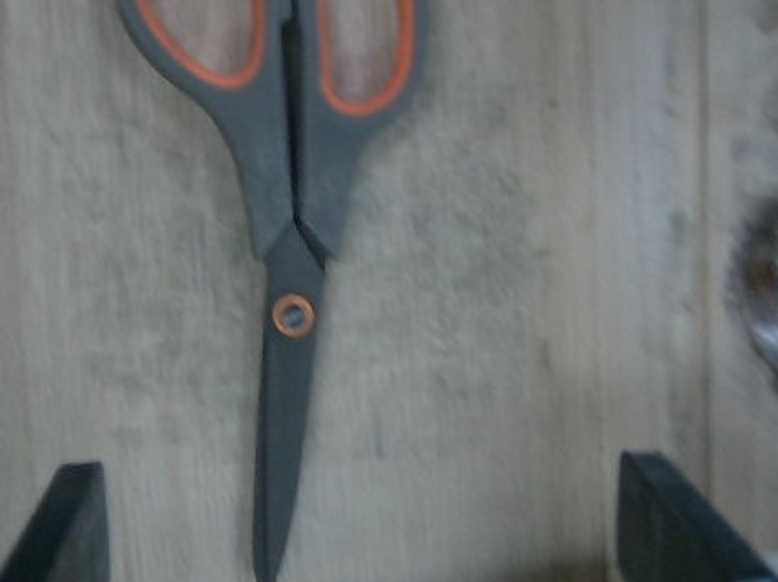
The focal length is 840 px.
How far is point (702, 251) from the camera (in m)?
0.208
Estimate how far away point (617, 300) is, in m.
0.226
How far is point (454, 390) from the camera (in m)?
0.232
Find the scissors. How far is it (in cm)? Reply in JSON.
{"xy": [296, 131], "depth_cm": 21.8}
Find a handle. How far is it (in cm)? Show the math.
Pixel: (336, 122)
Edges: (300, 51), (423, 42)
Span in the image = √((423 - 300)² + (51 - 42)²) = 123 px
Real span ≈ 3.2 cm
Depth = focal length × real span / span in the image = 840 × 3.2 / 123 = 21.9 cm
